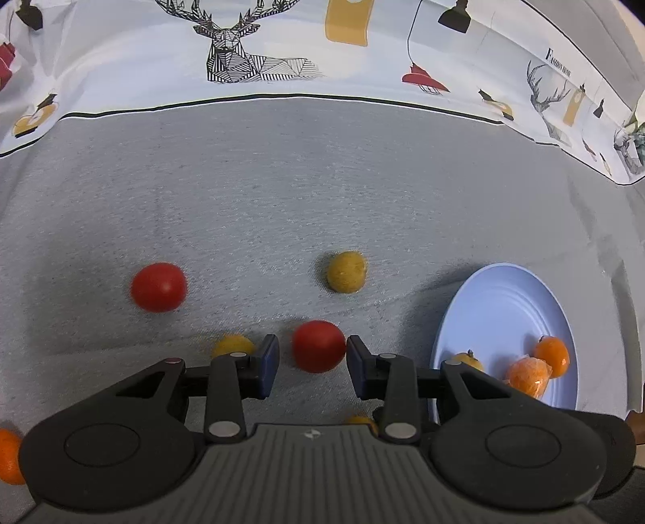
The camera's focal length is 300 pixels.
Prompt: Which has the lower depth value, the plate at [496, 306] or the red fruit at [319, 346]?
A. the plate B. the red fruit
Response: B. the red fruit

Prompt: Let's figure out how wide the yellow fruit at [347, 271] is.
A. 3 cm B. 4 cm
Response: A. 3 cm

Prompt: Please determine how far apart the printed white cloth at [282, 48] and the yellow fruit at [347, 271] are.
A. 13 cm B. 28 cm
Response: B. 28 cm

